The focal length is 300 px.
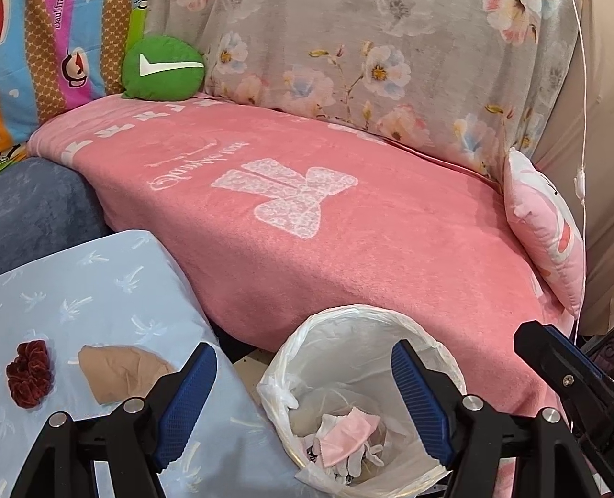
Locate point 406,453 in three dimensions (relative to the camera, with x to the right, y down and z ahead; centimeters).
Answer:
(14.3, 28.7, 32.5)

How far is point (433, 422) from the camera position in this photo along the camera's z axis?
0.068 metres

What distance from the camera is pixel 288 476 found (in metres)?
0.212

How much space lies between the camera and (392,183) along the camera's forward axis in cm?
65.6

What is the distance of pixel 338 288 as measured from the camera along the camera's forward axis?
40.1cm

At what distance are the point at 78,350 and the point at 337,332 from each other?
13.48 inches

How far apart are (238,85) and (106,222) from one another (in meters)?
0.710

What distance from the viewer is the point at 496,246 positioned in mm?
546

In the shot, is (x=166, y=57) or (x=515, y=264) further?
(x=166, y=57)

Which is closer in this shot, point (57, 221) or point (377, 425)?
point (377, 425)

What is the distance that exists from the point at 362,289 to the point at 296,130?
60.0 cm

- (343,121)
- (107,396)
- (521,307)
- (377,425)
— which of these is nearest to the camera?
(107,396)

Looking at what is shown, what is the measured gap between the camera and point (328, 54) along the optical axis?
80.0 cm

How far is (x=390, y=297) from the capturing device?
1.262 feet

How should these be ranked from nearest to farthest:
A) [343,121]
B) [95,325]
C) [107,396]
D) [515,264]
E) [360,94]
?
[107,396] < [95,325] < [515,264] < [360,94] < [343,121]

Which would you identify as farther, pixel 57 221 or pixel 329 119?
pixel 329 119

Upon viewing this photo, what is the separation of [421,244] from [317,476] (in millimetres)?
405

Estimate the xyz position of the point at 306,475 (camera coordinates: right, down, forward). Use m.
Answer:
(0.000, 0.201, 0.205)

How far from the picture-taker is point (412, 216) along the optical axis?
0.560 m

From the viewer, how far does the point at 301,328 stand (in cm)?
33.4

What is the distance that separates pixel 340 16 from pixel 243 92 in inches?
19.07

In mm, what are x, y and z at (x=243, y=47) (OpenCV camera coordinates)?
(-228, -743, 873)

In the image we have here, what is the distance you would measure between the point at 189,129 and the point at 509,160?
89.7 cm
